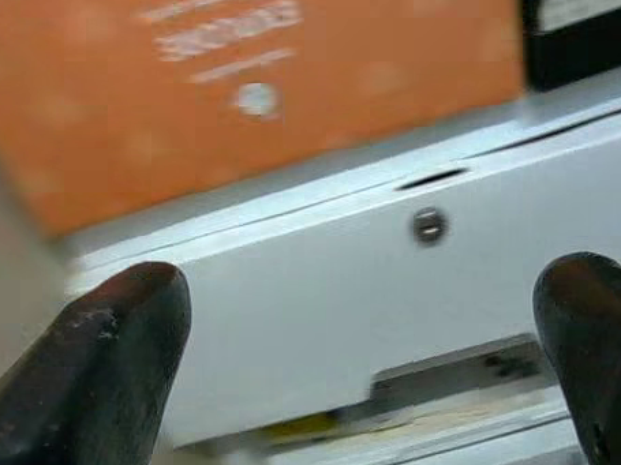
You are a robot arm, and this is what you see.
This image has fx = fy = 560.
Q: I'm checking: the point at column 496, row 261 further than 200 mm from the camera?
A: Yes
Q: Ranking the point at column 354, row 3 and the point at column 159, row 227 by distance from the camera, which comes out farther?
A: The point at column 159, row 227
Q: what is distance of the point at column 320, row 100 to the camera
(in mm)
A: 283 mm
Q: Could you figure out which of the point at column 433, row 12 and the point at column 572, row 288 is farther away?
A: The point at column 433, row 12
